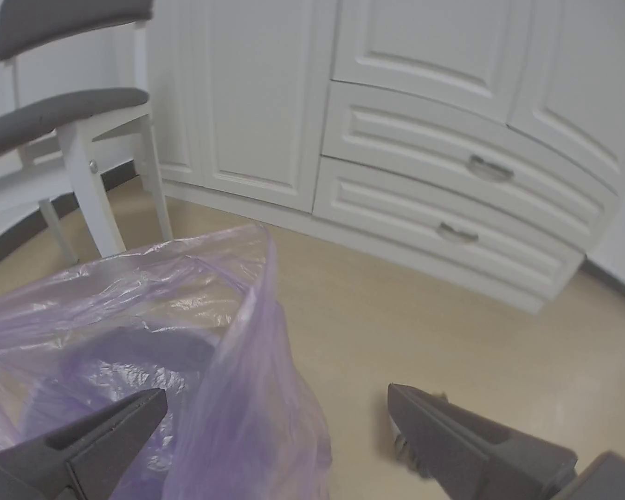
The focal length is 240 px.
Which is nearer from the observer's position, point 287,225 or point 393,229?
point 393,229

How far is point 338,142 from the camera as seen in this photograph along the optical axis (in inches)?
22.64

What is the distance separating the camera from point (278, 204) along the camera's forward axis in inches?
29.35

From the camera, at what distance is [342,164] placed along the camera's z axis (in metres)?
0.61

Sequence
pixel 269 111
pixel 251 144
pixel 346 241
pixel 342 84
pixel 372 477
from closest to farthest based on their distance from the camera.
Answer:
1. pixel 372 477
2. pixel 342 84
3. pixel 269 111
4. pixel 251 144
5. pixel 346 241

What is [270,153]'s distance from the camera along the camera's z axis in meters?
0.65

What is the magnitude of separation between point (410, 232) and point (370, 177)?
0.610 feet

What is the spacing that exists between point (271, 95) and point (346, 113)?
0.648ft

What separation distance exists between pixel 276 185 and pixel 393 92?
40.2cm

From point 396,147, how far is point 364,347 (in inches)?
17.79

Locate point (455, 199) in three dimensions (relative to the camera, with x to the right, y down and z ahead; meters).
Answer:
(0.354, -0.126, 0.556)

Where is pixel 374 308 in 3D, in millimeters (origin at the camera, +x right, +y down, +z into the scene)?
(154, 139, 578)

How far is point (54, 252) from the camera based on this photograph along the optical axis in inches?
21.25

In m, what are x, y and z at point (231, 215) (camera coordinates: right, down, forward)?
(-0.287, -0.126, 0.824)

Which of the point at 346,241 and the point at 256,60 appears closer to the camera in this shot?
the point at 256,60

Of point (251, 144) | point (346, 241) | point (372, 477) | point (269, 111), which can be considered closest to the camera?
point (372, 477)

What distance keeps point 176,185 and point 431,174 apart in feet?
2.83

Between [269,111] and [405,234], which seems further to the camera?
[405,234]

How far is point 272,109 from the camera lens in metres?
0.58

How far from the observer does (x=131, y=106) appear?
292mm

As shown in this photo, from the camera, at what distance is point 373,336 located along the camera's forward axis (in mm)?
510

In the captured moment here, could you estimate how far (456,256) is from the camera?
0.64 meters

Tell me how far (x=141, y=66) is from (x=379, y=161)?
57.7 cm
